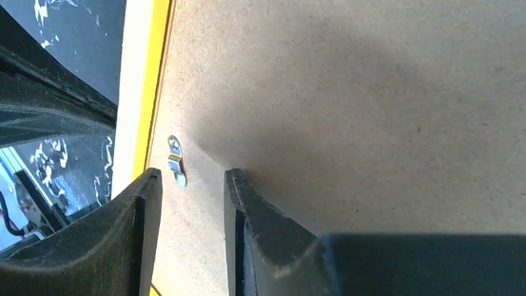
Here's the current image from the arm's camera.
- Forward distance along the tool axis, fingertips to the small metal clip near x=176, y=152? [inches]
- 0.9 inches.
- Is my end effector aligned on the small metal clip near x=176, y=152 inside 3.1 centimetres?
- Yes.
